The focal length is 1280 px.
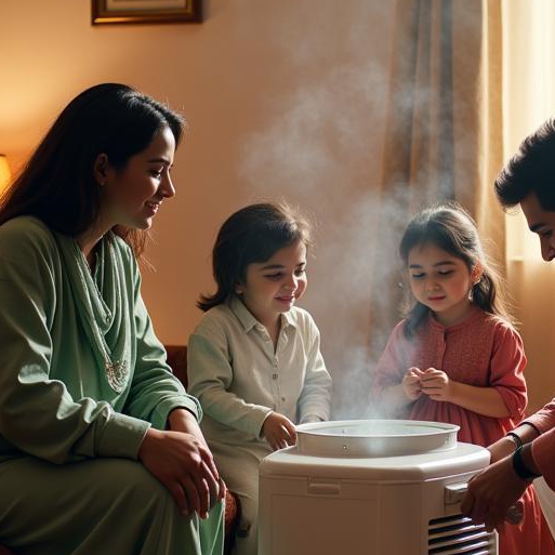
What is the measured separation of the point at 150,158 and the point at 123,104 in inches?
4.2

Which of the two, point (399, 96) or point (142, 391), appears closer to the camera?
point (142, 391)

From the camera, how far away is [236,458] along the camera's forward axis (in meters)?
2.69

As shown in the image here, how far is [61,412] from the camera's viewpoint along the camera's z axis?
2.16 meters

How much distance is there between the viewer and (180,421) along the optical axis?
2.41 meters

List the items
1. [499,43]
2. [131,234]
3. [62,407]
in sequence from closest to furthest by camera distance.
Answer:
[62,407] < [131,234] < [499,43]

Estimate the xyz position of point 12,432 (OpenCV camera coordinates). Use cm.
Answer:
(-44, 26, 216)

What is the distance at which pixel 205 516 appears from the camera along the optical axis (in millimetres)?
2200

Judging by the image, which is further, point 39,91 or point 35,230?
point 39,91

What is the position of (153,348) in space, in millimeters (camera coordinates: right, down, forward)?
(-246, 142, 2574)

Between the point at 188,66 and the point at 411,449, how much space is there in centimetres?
196

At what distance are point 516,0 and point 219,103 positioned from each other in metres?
0.91

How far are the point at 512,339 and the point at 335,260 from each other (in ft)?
3.12

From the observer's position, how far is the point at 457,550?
6.95 ft

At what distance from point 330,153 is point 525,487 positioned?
70.2 inches

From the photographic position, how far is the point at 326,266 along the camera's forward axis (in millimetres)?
3669

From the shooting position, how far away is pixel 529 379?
3511 mm

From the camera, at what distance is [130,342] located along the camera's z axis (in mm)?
2461

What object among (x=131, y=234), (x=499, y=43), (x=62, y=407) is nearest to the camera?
(x=62, y=407)

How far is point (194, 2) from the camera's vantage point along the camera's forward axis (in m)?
3.78

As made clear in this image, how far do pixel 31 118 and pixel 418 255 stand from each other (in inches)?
63.3

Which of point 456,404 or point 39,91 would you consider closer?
point 456,404

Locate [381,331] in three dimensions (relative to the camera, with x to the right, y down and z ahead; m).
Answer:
(0.28, 0.15, 3.49)
